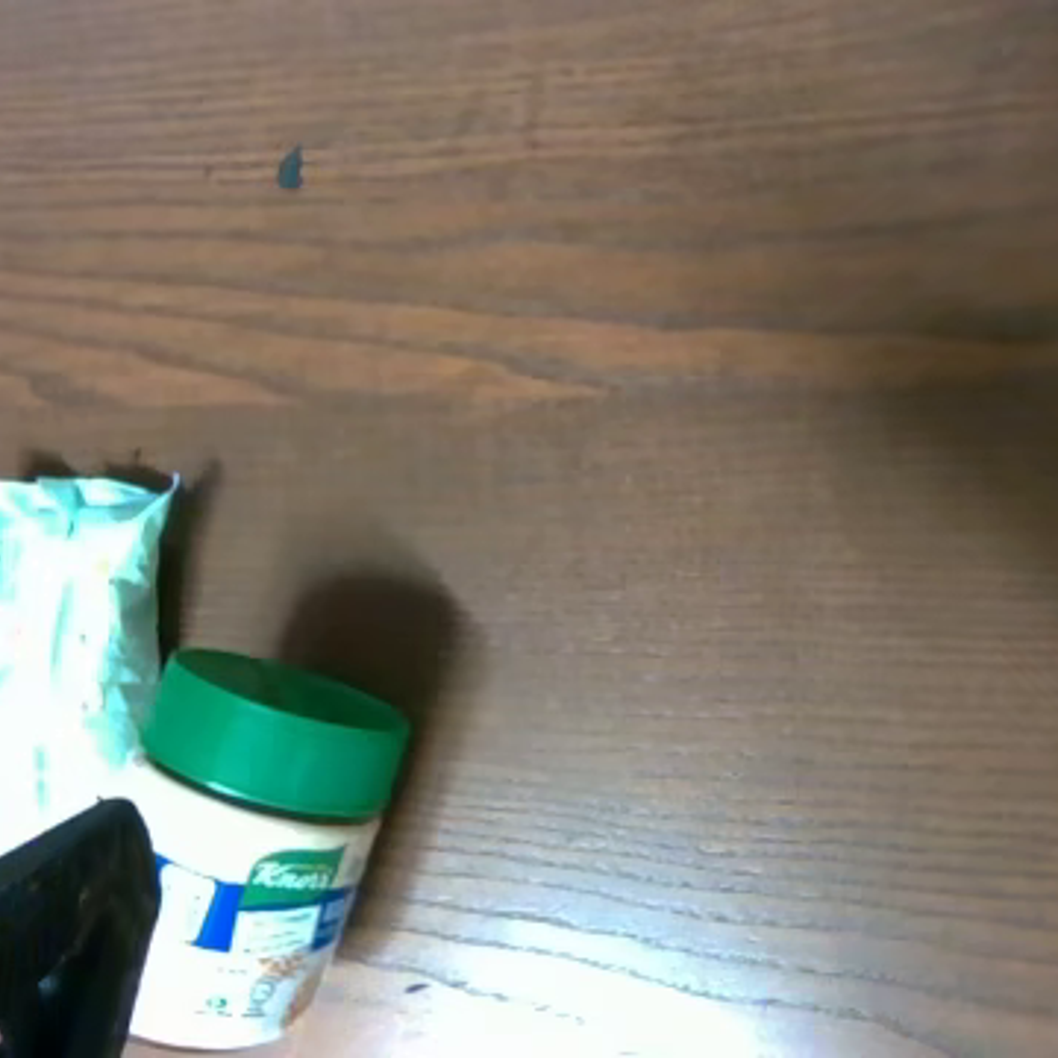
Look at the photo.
**Question:** From end to end, how long is the green lid near column 263, row 730, in mm? Leave out the unit.
**Answer:** 61

**Question:** Find the depth of the green lid near column 263, row 730. I need it in mm. Leave out the unit.
**Answer:** 225

